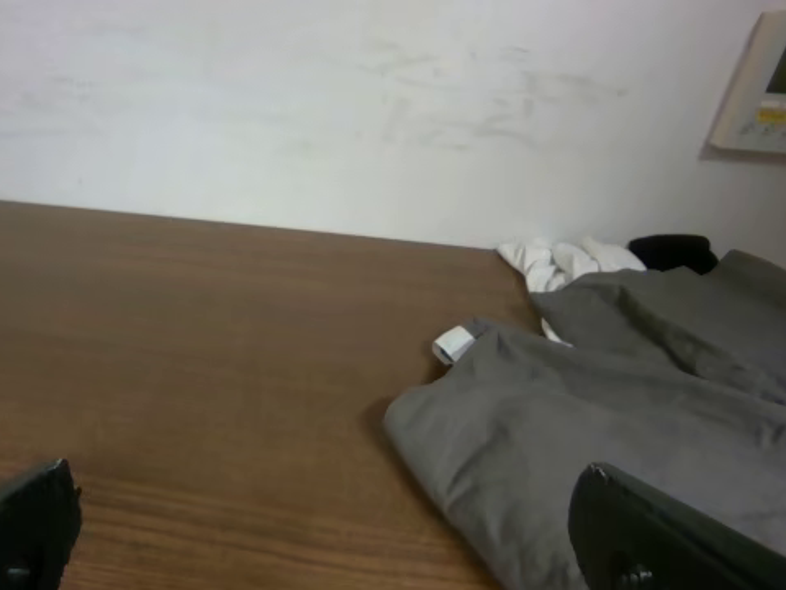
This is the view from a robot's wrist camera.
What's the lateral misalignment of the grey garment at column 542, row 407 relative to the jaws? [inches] Something like 4.9 in to the right.
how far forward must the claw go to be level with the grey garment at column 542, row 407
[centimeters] Approx. 17.7 cm.
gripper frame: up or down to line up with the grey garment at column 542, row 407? Shift down.
